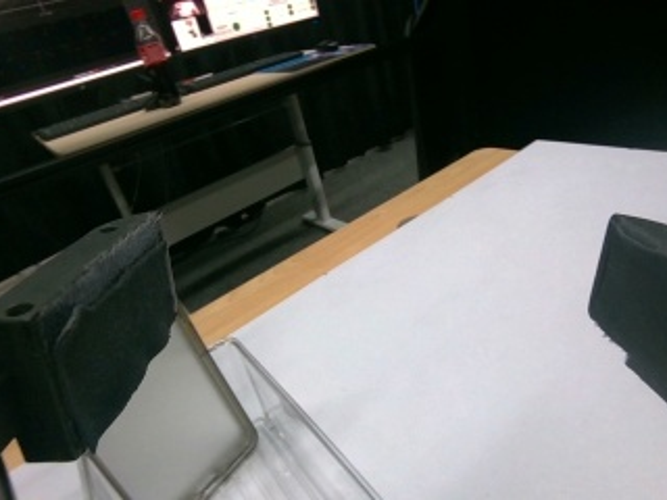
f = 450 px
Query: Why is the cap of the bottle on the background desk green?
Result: The cap of the bottle on the background desk is red, not green.
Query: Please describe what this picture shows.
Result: The picture shows two dark gripper fingers above a wooden table with a white covering, with a clear plastic container and a flat translucent item at the lower left, and a desk holding a bottle and a keyboard near lit screens in the background.
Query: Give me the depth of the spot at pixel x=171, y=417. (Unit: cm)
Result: 26.5 cm
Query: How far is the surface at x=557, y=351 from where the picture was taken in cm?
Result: 31.1 cm
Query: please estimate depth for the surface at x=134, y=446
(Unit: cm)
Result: 25.0 cm
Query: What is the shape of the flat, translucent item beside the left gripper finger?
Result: Rectangular with rounded corners
